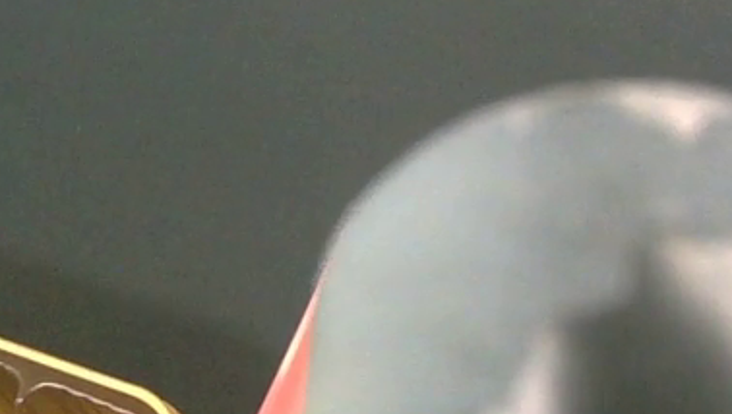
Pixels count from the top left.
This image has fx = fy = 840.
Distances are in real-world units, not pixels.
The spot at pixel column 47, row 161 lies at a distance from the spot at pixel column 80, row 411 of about 12.9 centimetres.
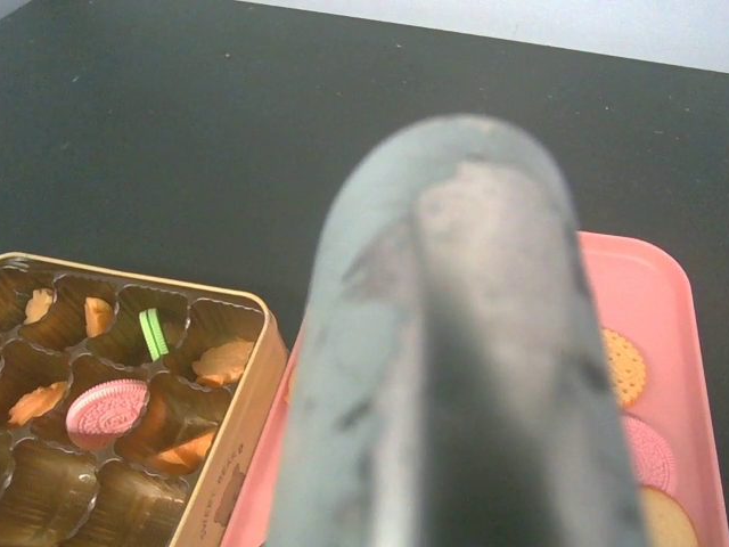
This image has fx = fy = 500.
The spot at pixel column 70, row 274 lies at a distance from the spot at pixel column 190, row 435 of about 11.4 centimetres.
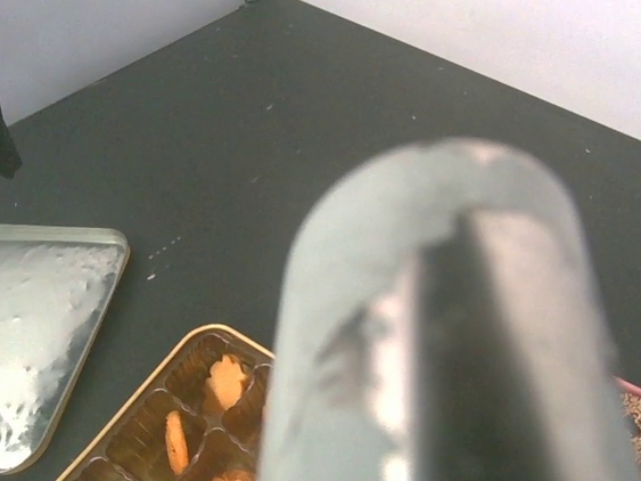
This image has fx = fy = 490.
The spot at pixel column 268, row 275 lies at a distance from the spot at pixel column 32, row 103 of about 41.9 centimetres.
